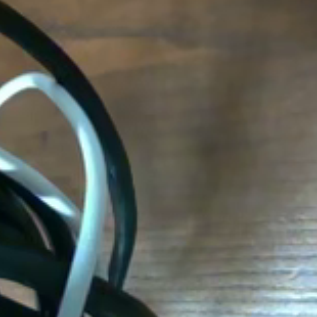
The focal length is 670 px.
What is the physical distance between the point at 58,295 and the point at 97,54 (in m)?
0.125

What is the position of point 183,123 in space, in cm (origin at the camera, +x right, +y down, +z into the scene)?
(0.6, -1.0, 20.0)

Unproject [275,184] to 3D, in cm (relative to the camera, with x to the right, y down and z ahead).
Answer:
(3.0, 0.7, 19.1)

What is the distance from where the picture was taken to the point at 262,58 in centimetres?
19.2

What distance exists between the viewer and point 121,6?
0.206 metres

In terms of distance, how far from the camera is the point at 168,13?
201 millimetres

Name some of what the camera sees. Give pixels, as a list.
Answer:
- white cable [60,209]

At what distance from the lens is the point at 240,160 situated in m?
0.195

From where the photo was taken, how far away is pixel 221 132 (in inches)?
7.72

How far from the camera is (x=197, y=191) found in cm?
19.9

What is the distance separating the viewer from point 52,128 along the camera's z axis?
0.215 metres

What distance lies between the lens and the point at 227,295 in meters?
0.197
